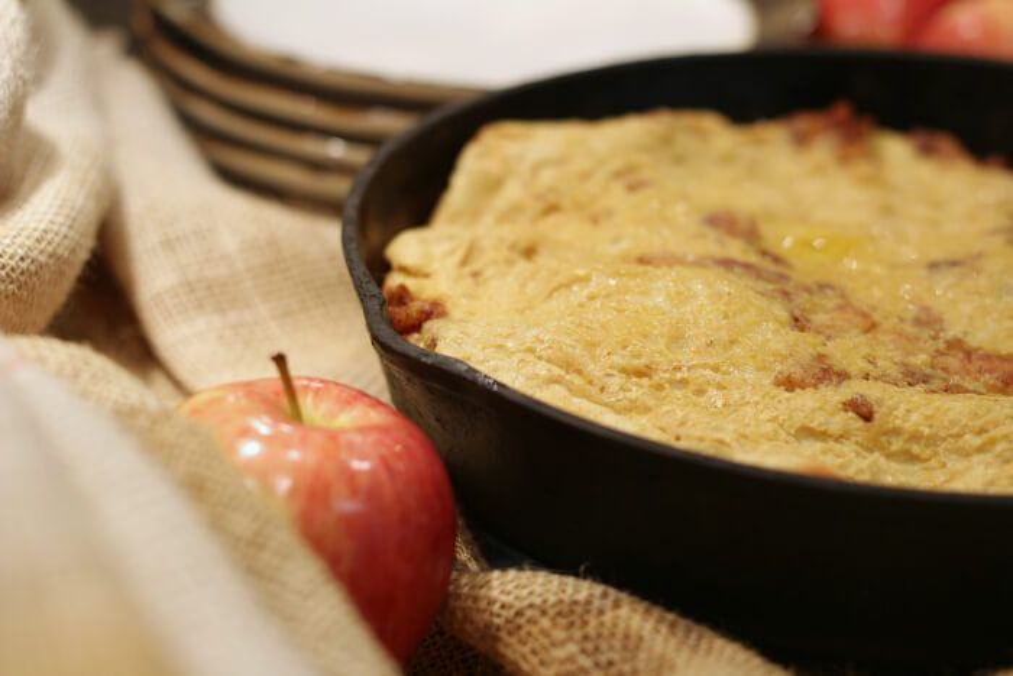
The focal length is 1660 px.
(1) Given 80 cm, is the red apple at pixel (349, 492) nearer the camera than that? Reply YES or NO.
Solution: YES.
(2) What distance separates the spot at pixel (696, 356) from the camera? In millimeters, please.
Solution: Somewhere near 461 mm.
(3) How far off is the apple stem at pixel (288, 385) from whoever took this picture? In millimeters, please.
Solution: Roughly 425 mm.
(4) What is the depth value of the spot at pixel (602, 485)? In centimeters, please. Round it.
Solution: Its depth is about 42 cm.
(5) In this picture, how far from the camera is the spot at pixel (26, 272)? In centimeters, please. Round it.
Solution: Depth: 49 cm.
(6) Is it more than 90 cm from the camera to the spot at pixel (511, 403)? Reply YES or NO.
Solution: NO.
